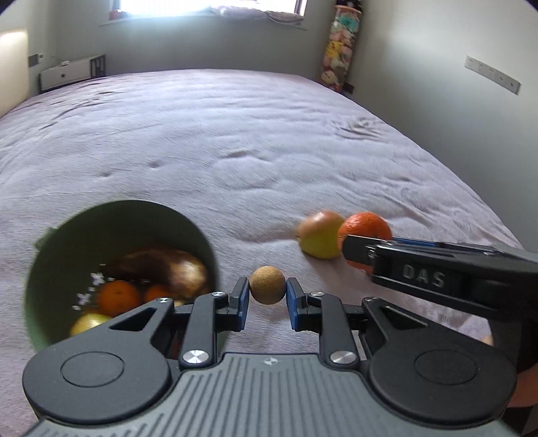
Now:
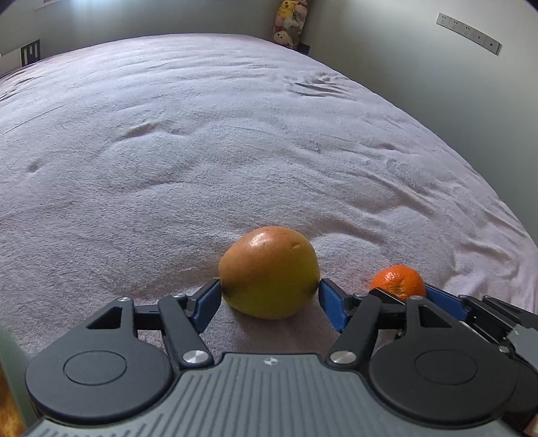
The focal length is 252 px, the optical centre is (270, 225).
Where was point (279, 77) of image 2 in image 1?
[328, 121]
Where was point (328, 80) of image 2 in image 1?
[367, 124]
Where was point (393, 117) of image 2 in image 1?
[416, 157]
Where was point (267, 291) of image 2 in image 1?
[325, 233]
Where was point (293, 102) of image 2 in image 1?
[339, 144]
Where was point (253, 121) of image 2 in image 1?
[312, 156]
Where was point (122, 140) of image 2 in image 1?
[225, 158]
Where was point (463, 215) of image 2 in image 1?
[457, 229]
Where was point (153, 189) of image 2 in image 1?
[255, 190]
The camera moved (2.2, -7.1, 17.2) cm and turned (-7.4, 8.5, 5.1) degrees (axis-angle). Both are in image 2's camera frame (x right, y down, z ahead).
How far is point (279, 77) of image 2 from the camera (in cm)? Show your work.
Match in image 1: (328, 121)
Lens distortion: too large to triangulate
Estimated depth ≈ 58.2 cm
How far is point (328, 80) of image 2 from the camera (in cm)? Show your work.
Match in image 1: (367, 124)
Lens distortion: too large to triangulate
Estimated depth ≈ 69.7 cm
